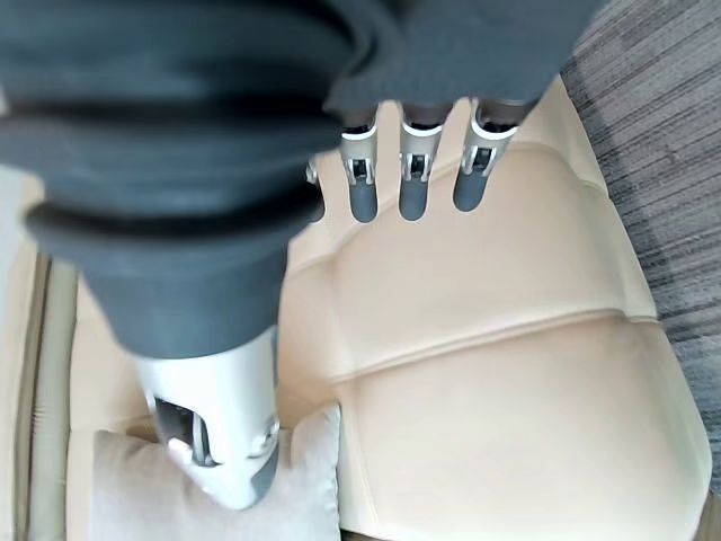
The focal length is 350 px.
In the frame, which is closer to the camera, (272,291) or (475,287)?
(272,291)

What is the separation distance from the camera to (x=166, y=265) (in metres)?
0.06

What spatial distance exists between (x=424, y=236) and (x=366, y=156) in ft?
0.98

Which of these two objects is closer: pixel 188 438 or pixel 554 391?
pixel 188 438

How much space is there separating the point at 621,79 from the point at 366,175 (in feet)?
2.38

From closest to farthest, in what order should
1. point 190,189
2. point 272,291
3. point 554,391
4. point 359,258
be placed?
point 190,189, point 272,291, point 554,391, point 359,258

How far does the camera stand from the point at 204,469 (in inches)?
3.38

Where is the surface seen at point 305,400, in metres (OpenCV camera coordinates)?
(-0.060, 0.190, 0.599)

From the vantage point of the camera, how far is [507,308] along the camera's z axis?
0.36 meters

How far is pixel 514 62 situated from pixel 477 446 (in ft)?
1.23

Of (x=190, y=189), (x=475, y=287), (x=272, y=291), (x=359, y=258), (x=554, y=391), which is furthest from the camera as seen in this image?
(x=359, y=258)

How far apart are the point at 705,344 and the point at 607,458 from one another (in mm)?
370

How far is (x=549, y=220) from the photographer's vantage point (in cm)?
36.9

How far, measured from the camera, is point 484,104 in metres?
0.11

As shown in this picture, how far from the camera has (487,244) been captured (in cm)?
38.2

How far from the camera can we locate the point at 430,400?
409mm

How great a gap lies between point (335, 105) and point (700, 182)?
2.348 ft

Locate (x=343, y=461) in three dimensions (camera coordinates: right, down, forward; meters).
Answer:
(0.002, 0.252, 0.518)

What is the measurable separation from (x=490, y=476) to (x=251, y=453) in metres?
0.34

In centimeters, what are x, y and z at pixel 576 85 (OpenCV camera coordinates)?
(43.8, -37.6, 66.9)

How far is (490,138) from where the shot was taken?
0.13 metres

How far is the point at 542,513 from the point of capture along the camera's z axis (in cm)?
31.6
